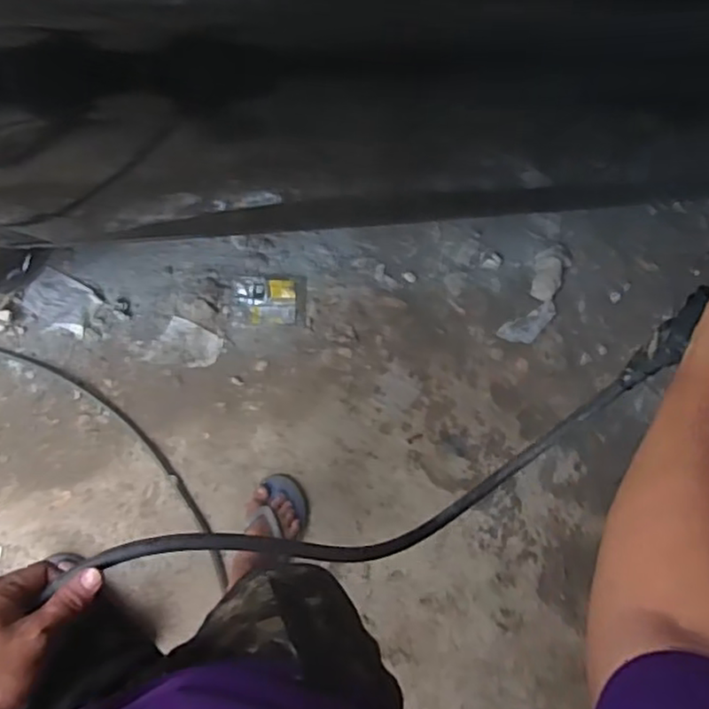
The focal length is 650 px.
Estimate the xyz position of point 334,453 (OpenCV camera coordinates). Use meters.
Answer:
(-0.045, 0.224, 1.465)

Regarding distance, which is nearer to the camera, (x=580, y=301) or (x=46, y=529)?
(x=46, y=529)

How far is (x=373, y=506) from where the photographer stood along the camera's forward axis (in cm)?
146.5

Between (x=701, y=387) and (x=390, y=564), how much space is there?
42.75 inches

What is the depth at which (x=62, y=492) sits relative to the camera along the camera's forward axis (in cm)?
138.9

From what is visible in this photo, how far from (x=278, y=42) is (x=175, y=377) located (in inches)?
30.00

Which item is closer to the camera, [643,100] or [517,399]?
[643,100]

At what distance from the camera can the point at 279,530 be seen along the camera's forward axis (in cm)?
138.8

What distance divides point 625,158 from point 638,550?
1236 millimetres

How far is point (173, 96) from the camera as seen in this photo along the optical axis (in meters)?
1.417

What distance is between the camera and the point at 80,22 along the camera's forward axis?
4.286ft

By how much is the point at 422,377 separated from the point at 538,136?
600mm

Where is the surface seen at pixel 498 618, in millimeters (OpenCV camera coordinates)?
(329, 602, 1475)

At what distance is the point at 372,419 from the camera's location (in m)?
1.475

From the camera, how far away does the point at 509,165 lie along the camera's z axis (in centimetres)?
150.1

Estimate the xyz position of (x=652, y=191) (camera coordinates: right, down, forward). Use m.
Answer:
(0.704, -0.384, 1.526)

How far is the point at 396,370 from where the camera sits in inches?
58.58

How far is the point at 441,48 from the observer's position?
1384 millimetres

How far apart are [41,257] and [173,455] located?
1.626 ft

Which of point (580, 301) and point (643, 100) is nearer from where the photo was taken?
point (643, 100)

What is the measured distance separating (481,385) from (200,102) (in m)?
0.910
